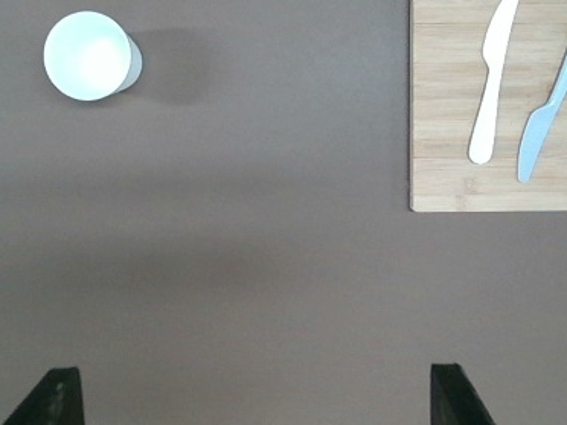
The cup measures 0.080 meters across.
